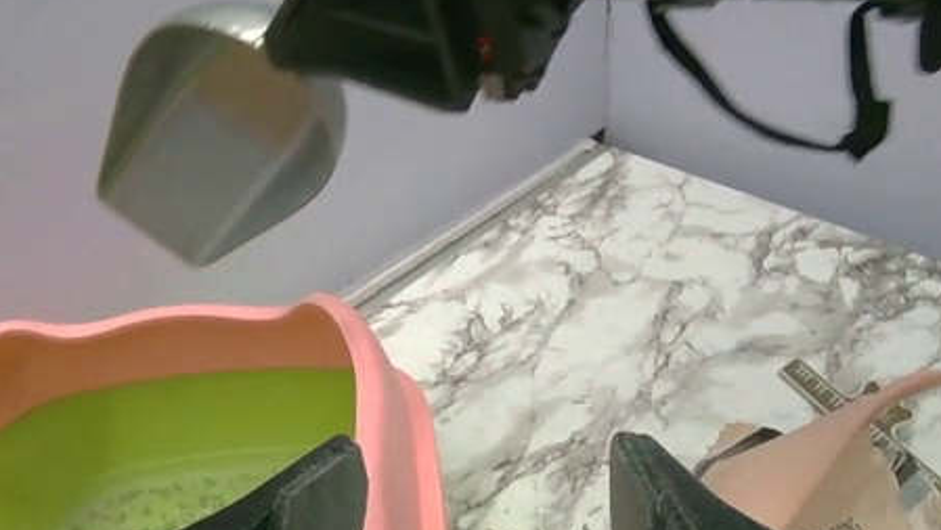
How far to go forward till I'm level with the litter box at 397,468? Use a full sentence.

The approach-axis offset between the TCP and the litter box at 397,468 is 0.138 meters.

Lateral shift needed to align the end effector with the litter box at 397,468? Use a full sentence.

With respect to the gripper tips, the lateral displacement of the litter box at 397,468 is 0.056 meters left.

